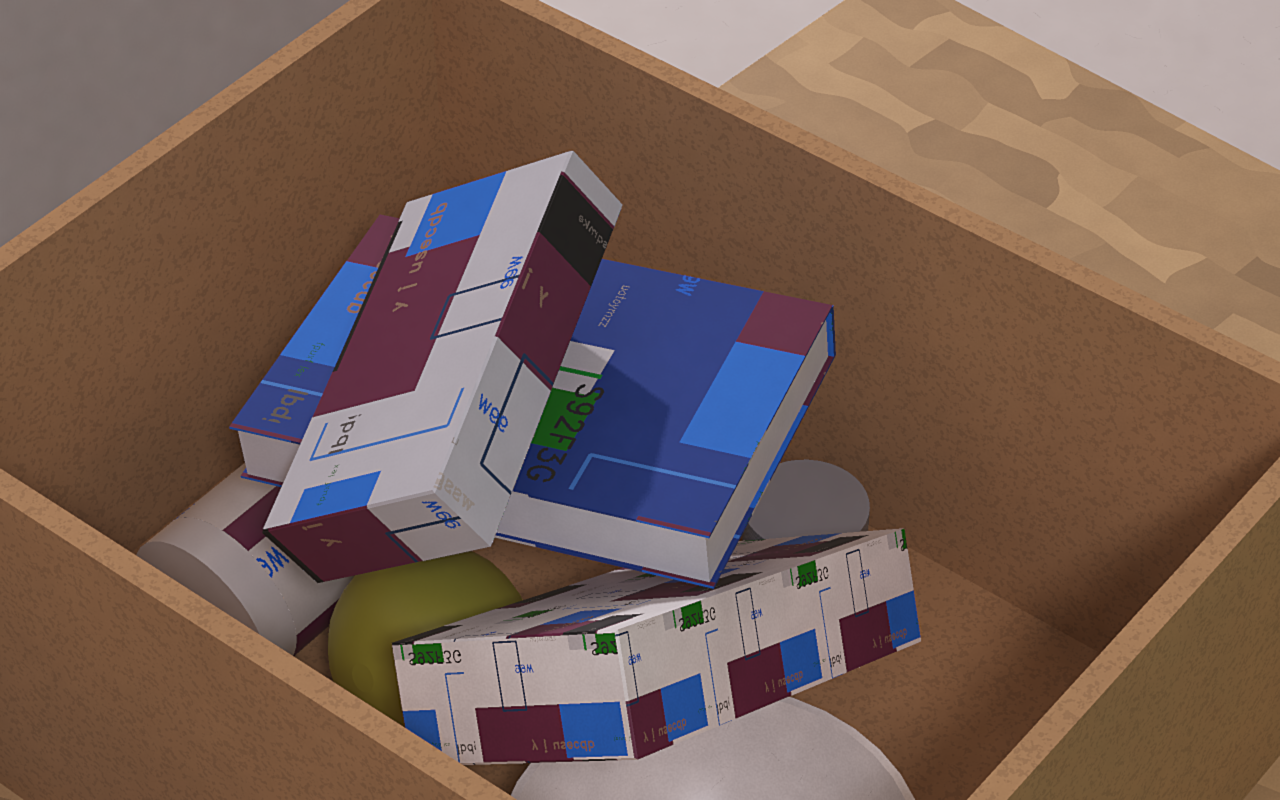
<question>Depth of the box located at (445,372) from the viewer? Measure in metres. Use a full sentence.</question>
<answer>Looking through the camera, the box located at (445,372) is about 0.999 m away.</answer>
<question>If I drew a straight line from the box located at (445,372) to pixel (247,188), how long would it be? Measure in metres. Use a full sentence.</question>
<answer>The straight-line distance between the box located at (445,372) and pixel (247,188) is 0.179 m.</answer>
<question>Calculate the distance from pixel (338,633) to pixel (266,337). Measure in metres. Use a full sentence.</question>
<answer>As the crow flies, pixel (338,633) to pixel (266,337) is 0.156 m.</answer>
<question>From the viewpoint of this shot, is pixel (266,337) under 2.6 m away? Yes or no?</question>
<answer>yes</answer>
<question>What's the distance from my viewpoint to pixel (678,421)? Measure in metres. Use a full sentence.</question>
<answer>Pixel (678,421) is at a depth of 1.031 m.</answer>
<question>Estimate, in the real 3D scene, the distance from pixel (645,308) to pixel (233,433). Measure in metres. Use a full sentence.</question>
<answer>The segment joining pixel (645,308) and pixel (233,433) has a length of 0.211 m.</answer>
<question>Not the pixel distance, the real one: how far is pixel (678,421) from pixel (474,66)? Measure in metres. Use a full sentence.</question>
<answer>The estimated distance from pixel (474,66) to pixel (678,421) is 0.221 m.</answer>
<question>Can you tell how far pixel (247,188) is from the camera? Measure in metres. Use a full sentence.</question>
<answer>Pixel (247,188) sits 1.143 m from the camera.</answer>
